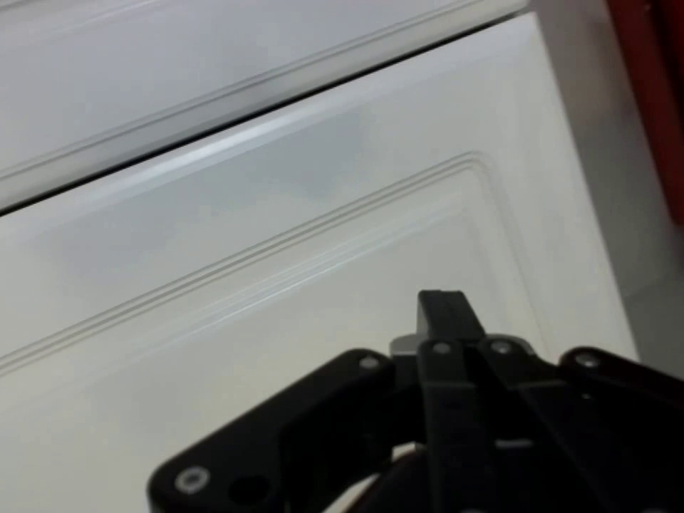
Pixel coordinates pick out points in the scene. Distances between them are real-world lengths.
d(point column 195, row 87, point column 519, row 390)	8.9 inches
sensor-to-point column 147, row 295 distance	10.9 inches
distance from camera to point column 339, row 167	11.6 inches
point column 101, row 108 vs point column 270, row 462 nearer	point column 270, row 462
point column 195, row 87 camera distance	10.5 inches
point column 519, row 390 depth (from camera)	4.0 inches
